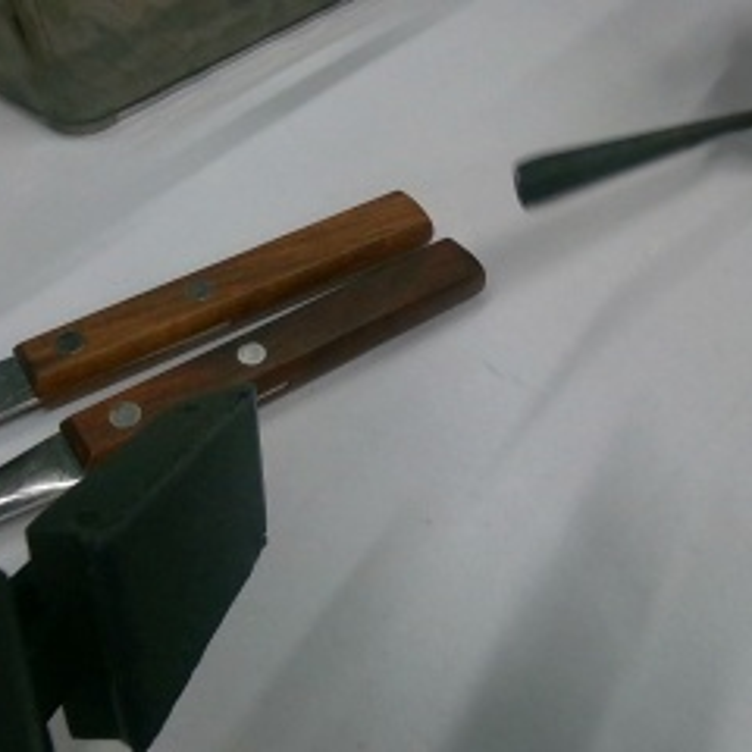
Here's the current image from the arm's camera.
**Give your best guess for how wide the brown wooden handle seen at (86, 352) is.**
Approximately 1.5 cm.

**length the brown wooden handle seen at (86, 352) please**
Approximately 9.6 cm.

